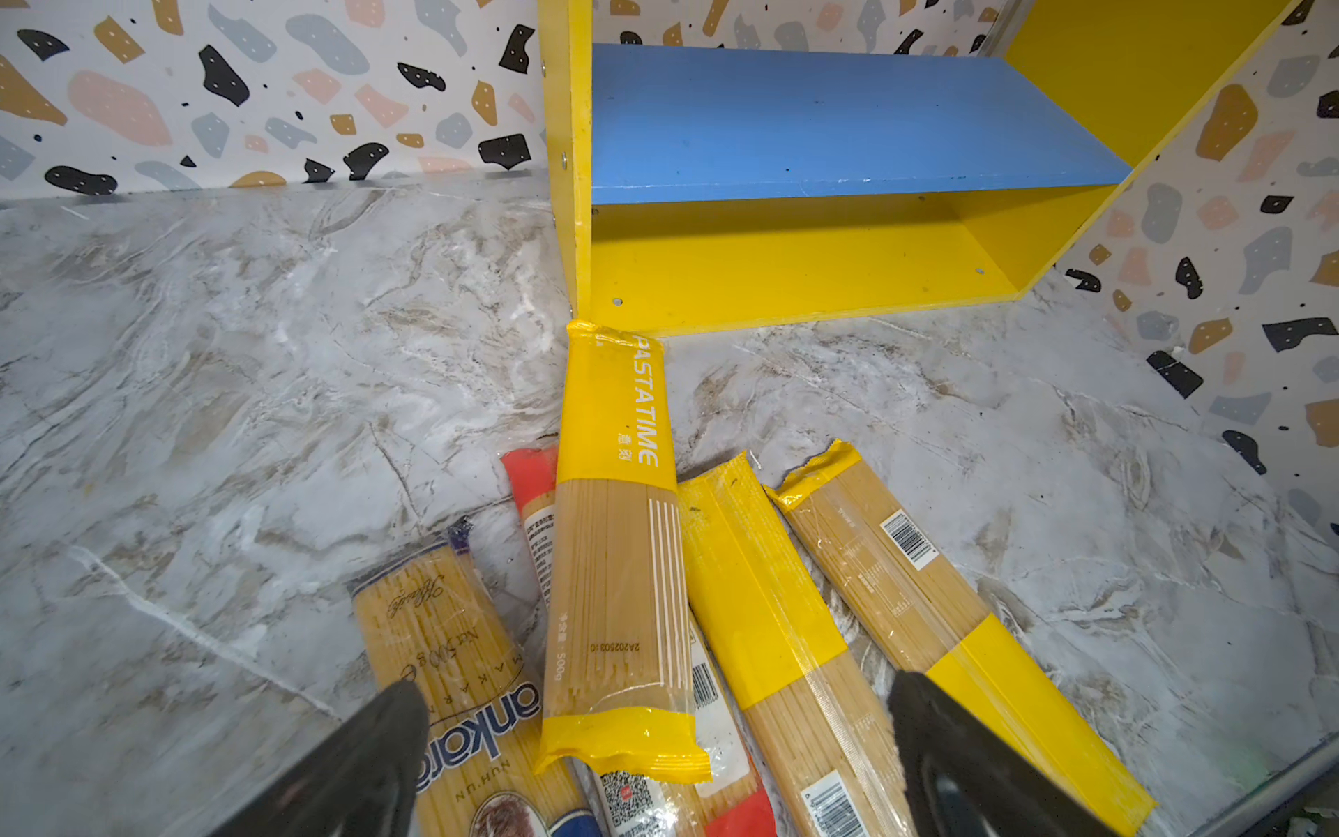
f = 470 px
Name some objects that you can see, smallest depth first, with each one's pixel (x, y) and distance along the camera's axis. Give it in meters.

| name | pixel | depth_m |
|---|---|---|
| yellow pasta package | [618, 695] | 0.246 |
| yellow pasta package | [735, 803] | 0.256 |
| yellow pasta package | [426, 618] | 0.276 |
| yellow pasta package | [826, 737] | 0.278 |
| yellow pasta package | [921, 612] | 0.324 |
| yellow and blue shelf | [693, 190] | 0.329 |

